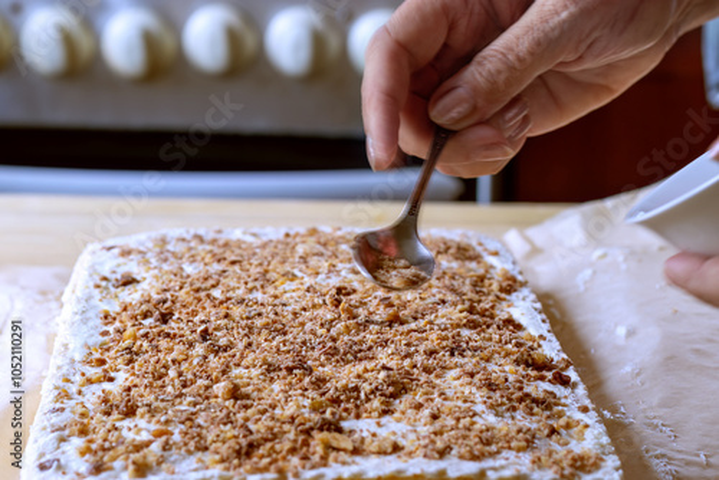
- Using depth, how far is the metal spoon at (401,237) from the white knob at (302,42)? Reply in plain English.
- The actual distance between the metal spoon at (401,237) and the white knob at (302,42) is close to 20.8 centimeters.
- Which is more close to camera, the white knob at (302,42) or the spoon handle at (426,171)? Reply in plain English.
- In the comparison between the white knob at (302,42) and the spoon handle at (426,171), the closer to the camera is the spoon handle.
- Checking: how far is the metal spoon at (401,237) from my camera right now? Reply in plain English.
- The metal spoon at (401,237) has a depth from the camera of 48.7 centimeters.
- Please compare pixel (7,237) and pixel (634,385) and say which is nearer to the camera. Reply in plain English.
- In the comparison between pixel (7,237) and pixel (634,385), the closer to the camera is pixel (634,385).
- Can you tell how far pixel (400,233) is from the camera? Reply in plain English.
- From where the picture was taken, pixel (400,233) is about 48.6 centimeters away.
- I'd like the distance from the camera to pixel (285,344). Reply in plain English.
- Pixel (285,344) appears at a camera distance of 44.9 centimeters.
